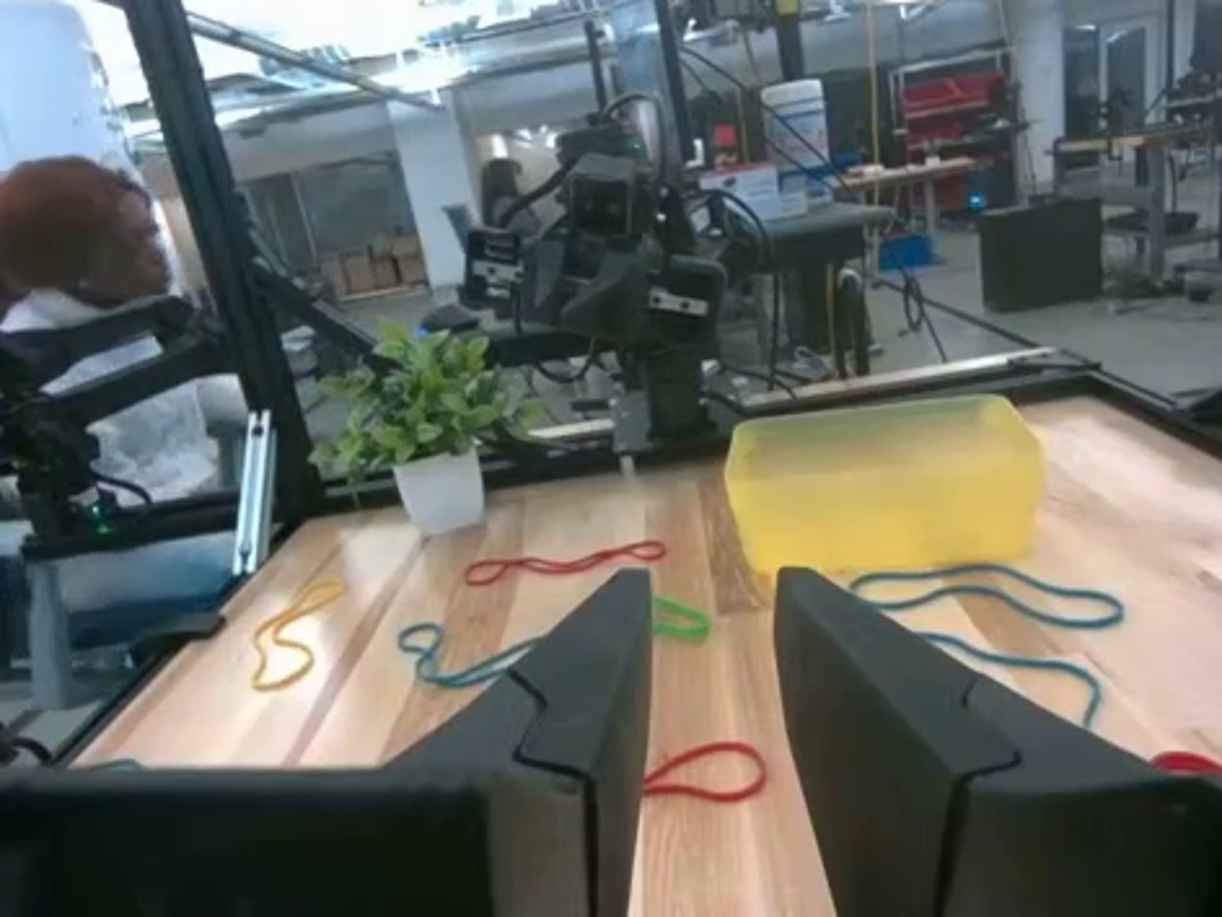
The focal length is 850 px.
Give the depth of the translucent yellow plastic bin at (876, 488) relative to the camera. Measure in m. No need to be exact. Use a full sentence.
The camera sees the translucent yellow plastic bin at (876, 488) at a depth of 0.49 m.

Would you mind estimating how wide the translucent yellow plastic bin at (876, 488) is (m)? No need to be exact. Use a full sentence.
The real-world width of the translucent yellow plastic bin at (876, 488) is close to 0.18 m.

